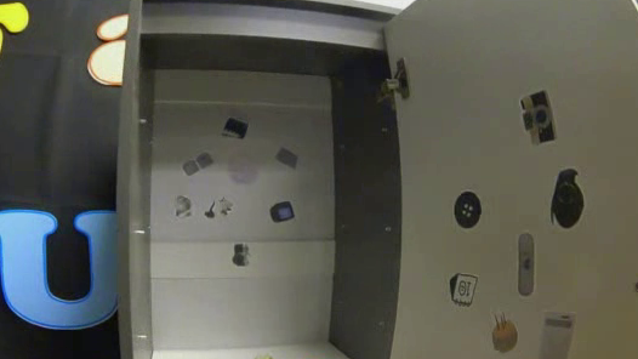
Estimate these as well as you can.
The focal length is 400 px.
1. Estimate how far from the lens the spot at (166, 285) is.
It's roughly 25.9 in from the lens.
2. Am I right that the spot at (450, 9) is closer to the camera than the spot at (232, 358), or not? Reply YES or NO.
YES
3. How far does the camera sit from the spot at (512, 183)?
It's roughly 14.0 in from the lens.
